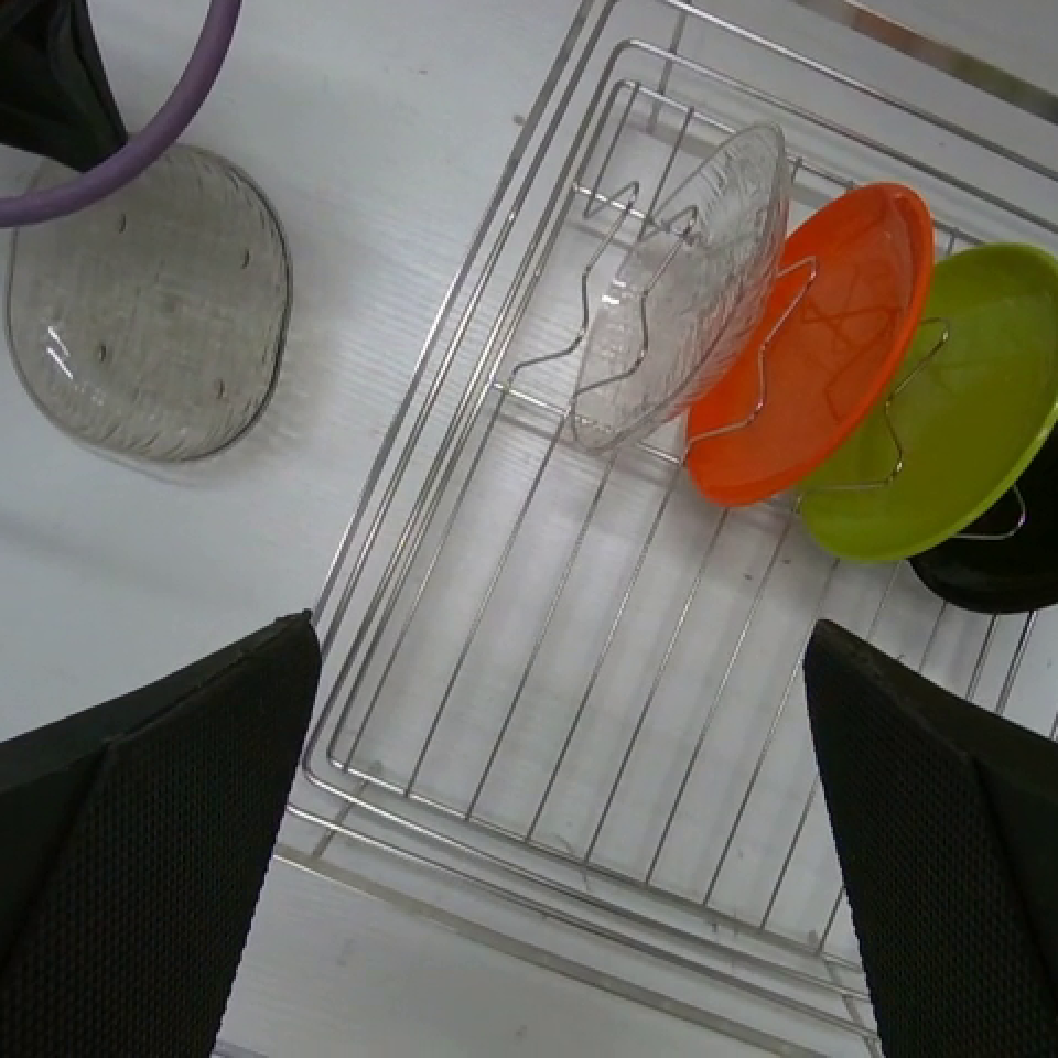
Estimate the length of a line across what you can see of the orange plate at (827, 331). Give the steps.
Actual size: about 14.3 cm
Opposite edges: (726, 505), (907, 190)
Apparent size = sqrt((907 - 726)^2 + (505 - 190)^2) = 363 px
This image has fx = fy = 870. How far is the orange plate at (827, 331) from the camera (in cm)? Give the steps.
Depth = focal length * actual size / apparent size = 870 * 14.3 / 363 = 34.3 cm
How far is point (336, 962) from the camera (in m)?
0.414
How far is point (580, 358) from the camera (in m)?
0.444
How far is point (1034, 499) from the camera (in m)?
0.362
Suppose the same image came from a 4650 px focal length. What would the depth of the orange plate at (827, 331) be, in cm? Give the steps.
Depth = focal length * actual size / apparent size = 4650 * 14.3 / 363 = 183.2 cm
